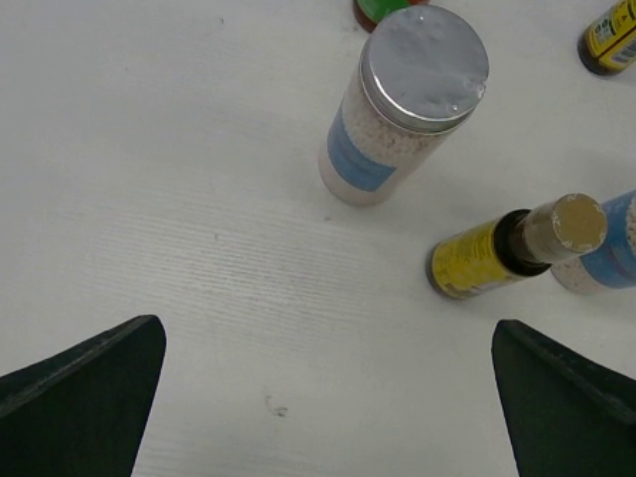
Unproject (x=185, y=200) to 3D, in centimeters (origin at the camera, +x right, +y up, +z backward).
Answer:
(-8.5, 2.4, -36.5)

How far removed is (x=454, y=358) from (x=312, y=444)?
111 millimetres

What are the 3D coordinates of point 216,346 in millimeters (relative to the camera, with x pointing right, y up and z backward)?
(-63, -68, -350)

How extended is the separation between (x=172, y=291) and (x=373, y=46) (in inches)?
7.79

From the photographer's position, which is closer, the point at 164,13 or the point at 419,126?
the point at 419,126

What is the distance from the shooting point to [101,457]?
4.49 inches

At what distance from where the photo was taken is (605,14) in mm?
403

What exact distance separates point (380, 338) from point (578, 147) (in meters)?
0.214

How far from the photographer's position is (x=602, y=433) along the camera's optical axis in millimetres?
82

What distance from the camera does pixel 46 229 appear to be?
13.76 inches

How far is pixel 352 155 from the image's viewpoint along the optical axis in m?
0.306

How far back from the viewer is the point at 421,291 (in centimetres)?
37.6

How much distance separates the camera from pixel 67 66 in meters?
0.372

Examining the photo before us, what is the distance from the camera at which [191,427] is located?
338 millimetres

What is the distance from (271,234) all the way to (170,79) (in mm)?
124

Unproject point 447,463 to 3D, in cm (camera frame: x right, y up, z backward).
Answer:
(8.5, -14.8, -35.5)

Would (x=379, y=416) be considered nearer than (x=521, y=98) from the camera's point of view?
Yes

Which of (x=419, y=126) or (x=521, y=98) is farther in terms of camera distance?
(x=521, y=98)

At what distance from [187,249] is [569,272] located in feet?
0.840

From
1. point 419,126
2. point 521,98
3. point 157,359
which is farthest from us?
point 521,98

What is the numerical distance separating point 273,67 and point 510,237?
20.9cm

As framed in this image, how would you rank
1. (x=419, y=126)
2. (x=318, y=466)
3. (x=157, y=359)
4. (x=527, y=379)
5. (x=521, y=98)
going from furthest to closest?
1. (x=521, y=98)
2. (x=318, y=466)
3. (x=419, y=126)
4. (x=157, y=359)
5. (x=527, y=379)

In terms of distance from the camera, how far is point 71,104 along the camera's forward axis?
1.205 feet
